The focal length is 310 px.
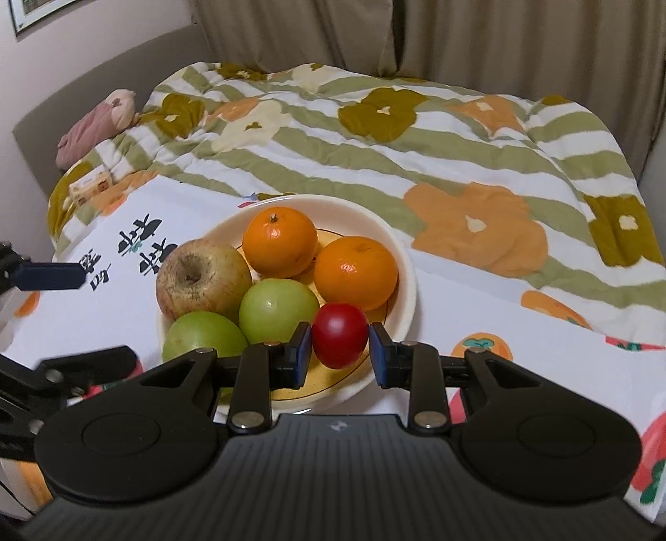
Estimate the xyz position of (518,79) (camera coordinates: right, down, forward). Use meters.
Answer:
(0.658, -0.641, 0.847)

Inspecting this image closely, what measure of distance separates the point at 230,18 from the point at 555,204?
1.599 metres

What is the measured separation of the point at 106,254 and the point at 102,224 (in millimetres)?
85

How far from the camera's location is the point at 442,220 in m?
0.527

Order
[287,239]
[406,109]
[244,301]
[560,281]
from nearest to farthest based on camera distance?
1. [244,301]
2. [287,239]
3. [560,281]
4. [406,109]

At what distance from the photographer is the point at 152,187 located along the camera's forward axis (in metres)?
0.417

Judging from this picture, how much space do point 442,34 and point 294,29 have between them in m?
0.640

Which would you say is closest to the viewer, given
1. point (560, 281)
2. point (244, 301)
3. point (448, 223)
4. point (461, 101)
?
point (244, 301)

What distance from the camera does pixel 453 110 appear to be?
68.2 cm

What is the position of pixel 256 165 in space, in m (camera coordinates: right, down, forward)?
(-0.205, -0.230, 0.749)

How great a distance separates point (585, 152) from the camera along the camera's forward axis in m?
0.577

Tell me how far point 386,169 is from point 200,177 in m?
0.494

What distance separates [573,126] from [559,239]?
1.457 feet

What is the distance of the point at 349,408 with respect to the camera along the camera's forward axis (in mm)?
186

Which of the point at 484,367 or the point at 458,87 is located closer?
the point at 484,367

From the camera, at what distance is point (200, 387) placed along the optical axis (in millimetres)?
70

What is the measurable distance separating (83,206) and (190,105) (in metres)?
0.567

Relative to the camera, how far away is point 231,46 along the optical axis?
129.4 centimetres

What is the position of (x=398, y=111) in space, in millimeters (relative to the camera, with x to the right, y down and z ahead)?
(165, -385, 755)

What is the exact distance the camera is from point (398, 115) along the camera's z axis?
29.51 inches

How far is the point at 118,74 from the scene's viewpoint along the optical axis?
91.5cm

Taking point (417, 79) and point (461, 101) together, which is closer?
point (461, 101)

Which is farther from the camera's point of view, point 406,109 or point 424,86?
point 424,86
